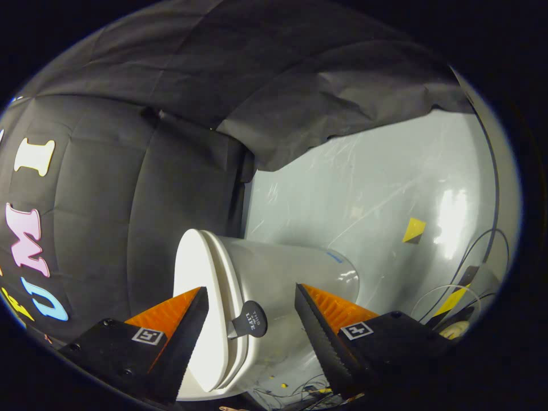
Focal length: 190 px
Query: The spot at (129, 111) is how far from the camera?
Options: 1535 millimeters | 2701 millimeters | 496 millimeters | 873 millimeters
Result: 496 millimeters
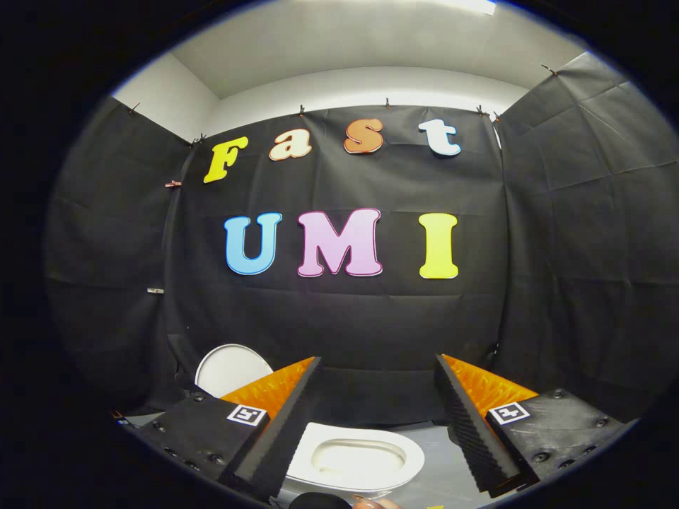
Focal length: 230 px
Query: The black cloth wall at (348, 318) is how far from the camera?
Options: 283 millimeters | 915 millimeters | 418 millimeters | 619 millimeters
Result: 915 millimeters
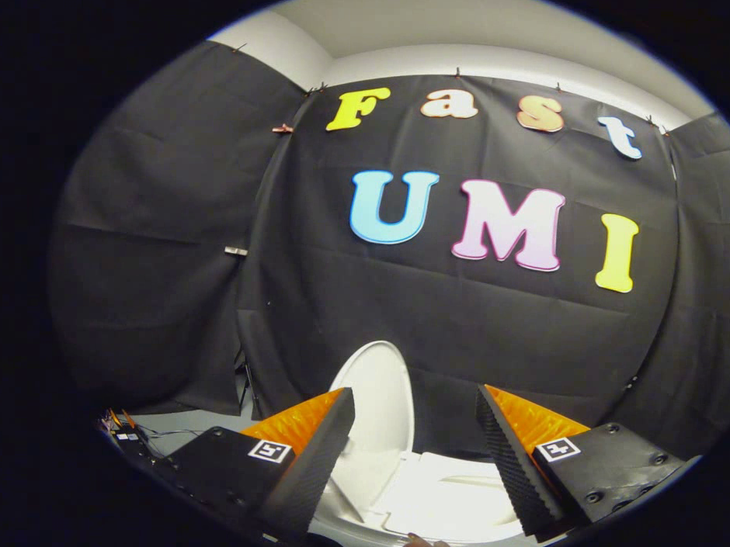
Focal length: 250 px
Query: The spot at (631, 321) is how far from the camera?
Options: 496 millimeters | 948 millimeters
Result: 496 millimeters
